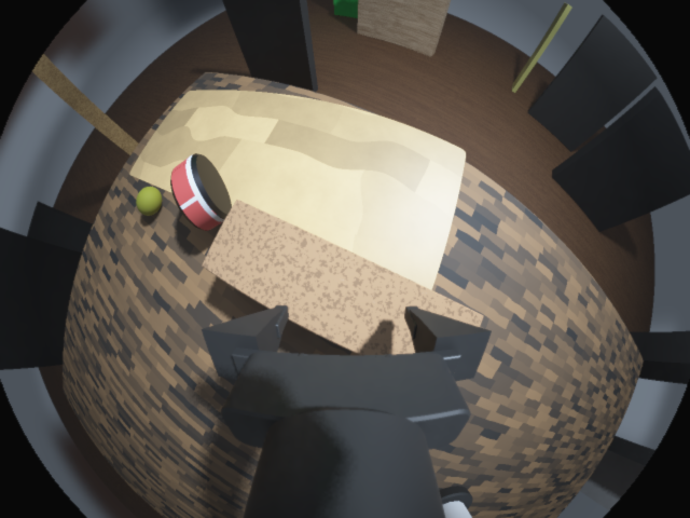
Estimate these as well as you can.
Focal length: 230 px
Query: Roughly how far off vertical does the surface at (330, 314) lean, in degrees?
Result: 90
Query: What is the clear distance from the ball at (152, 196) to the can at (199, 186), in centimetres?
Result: 7.4
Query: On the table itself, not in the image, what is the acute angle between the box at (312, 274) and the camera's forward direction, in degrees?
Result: 61
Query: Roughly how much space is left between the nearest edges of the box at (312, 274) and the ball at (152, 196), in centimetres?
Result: 17.1
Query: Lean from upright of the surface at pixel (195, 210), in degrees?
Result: 32
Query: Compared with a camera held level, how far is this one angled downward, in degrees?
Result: 80
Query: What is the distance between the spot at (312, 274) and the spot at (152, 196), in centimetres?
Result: 26.8
